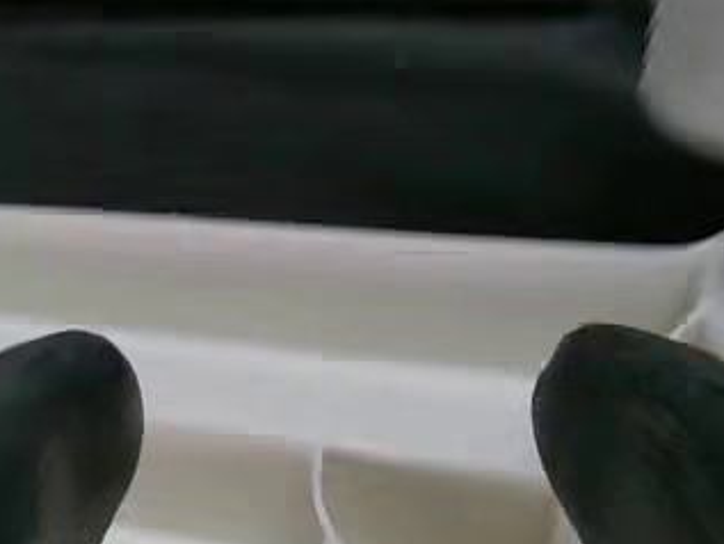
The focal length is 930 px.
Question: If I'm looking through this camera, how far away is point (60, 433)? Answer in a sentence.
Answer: I'd estimate 0.076 m.

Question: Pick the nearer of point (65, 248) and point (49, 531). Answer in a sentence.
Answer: That would be point (49, 531).

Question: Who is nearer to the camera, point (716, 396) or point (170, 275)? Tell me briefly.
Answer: Looks like point (716, 396).

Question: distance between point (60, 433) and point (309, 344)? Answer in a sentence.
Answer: I get 0.111 m.

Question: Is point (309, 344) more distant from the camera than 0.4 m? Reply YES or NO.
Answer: NO

